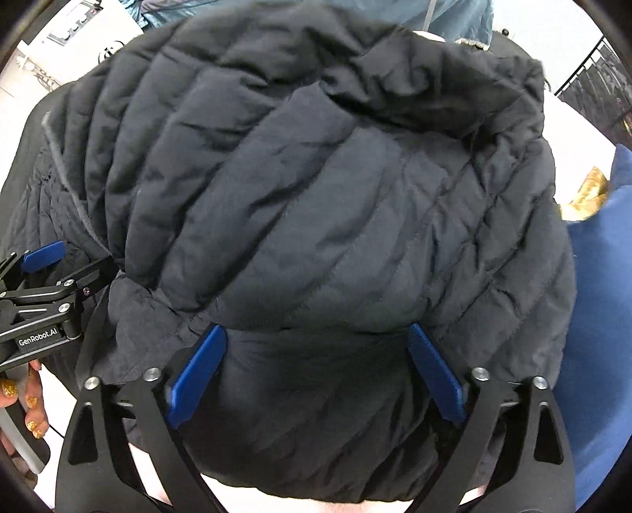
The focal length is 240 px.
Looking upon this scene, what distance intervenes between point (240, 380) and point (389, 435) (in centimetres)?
7.2

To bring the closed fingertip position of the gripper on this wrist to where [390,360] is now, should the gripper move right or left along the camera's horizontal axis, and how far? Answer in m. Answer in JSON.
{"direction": "right", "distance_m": 0.034}

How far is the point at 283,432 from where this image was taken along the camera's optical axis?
8.0 centimetres

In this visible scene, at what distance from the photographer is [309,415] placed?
0.280ft

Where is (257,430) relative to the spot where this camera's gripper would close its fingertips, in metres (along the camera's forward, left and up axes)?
(-0.049, 0.026, -0.040)

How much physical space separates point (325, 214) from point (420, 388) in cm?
9.1

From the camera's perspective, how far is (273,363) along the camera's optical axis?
0.328 ft

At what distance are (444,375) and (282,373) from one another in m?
0.068

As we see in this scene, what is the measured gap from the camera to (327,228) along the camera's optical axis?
0.275ft

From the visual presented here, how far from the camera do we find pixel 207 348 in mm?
82

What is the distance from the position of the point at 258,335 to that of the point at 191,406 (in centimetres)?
4.8

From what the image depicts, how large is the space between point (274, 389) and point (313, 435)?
0.027 m

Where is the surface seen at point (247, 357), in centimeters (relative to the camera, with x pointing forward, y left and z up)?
(10.1, 3.2, -4.9)

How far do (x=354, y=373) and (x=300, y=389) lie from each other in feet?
0.083

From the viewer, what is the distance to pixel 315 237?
8.4 centimetres

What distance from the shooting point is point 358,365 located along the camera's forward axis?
100mm

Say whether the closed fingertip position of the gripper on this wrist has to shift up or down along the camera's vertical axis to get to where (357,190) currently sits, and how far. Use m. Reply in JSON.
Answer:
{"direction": "up", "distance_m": 0.059}

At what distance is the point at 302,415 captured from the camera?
85 mm

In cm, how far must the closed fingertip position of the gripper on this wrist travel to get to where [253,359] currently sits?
4.3

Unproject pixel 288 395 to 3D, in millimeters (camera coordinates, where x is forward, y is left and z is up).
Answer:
(91, 12, -62)

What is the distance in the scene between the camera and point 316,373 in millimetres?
98

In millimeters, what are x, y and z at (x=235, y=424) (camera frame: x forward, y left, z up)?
(81, 35, -75)
